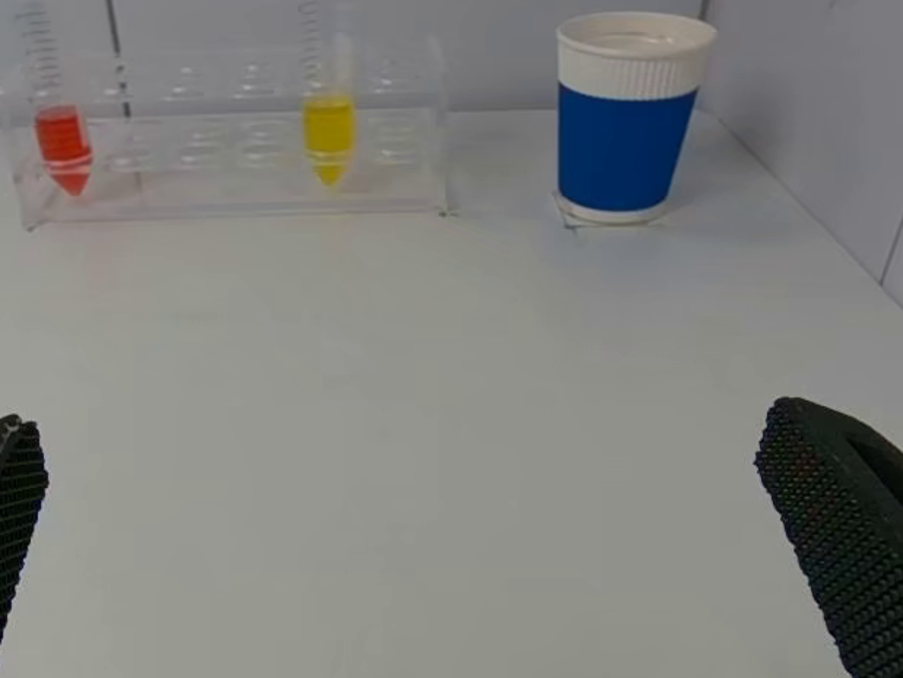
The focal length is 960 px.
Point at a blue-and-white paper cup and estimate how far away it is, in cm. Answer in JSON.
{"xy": [630, 65], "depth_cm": 44.6}
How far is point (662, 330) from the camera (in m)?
0.42
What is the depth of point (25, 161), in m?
0.53
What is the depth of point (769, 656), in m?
0.27
